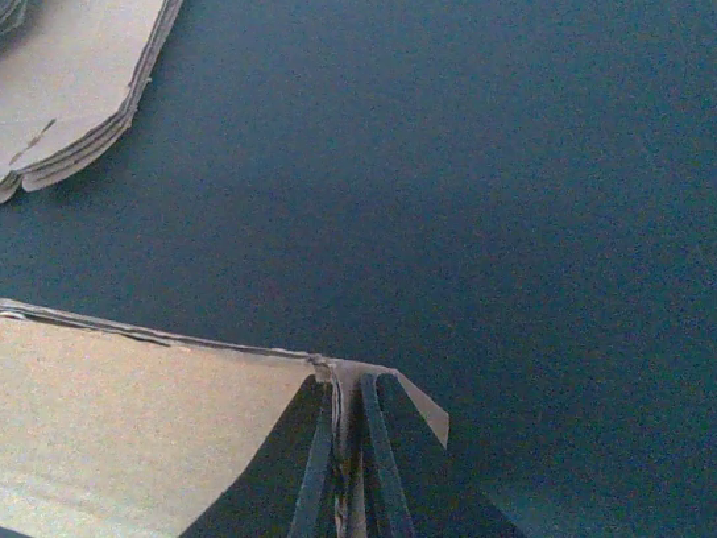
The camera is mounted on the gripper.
Is the gap between the fingertips and the cardboard at (69, 425) smaller than 4 centimetres? no
